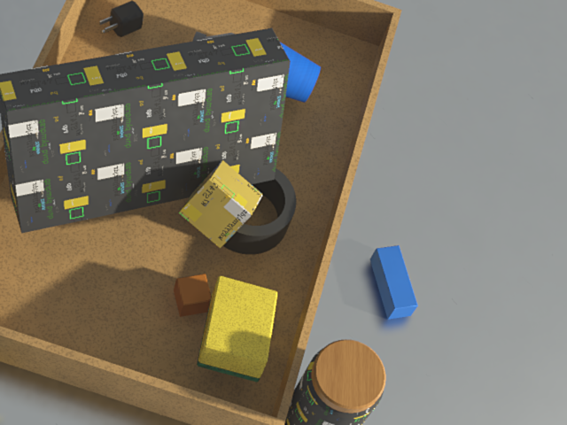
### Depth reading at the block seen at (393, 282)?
133 cm

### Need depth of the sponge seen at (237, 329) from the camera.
120 cm

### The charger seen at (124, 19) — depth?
143 cm

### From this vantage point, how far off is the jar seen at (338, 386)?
114 cm

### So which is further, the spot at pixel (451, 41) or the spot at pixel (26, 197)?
The spot at pixel (451, 41)

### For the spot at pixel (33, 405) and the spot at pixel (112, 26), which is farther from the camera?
The spot at pixel (112, 26)

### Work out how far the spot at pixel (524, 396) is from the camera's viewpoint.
132 cm

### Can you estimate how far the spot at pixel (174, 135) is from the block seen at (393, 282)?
32 cm

